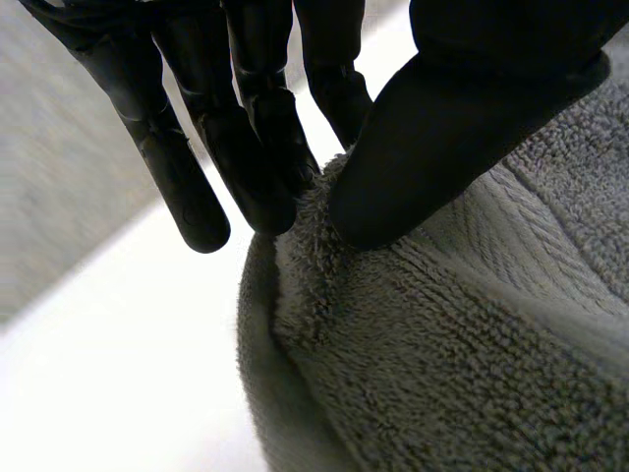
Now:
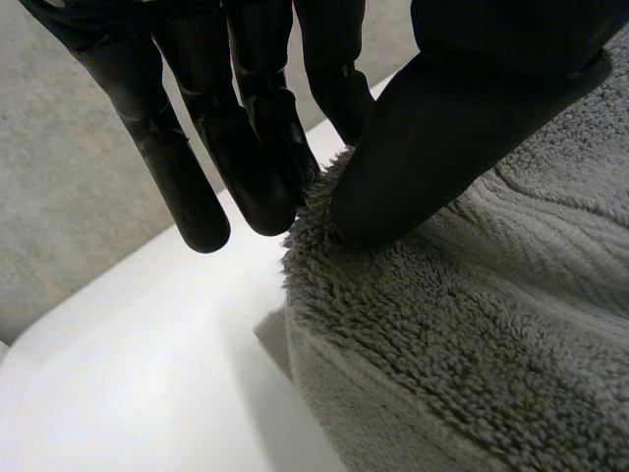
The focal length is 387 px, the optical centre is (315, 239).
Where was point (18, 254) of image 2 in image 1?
out of view
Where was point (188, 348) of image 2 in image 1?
out of view
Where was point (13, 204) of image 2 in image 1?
out of view
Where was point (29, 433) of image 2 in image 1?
out of view
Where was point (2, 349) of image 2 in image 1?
out of view
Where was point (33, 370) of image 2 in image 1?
out of view
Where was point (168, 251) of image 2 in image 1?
[20, 341]
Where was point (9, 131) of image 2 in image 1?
out of view
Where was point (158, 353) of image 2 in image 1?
out of view
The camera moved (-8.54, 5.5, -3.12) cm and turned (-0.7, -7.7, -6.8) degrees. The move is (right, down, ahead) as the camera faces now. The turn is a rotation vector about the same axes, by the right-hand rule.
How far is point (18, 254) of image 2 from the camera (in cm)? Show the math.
In image 1: out of view, so can't triangulate
Estimated depth ~ 49.7 cm
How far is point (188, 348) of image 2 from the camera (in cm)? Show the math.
In image 1: out of view, so can't triangulate
Estimated depth ~ 29.6 cm
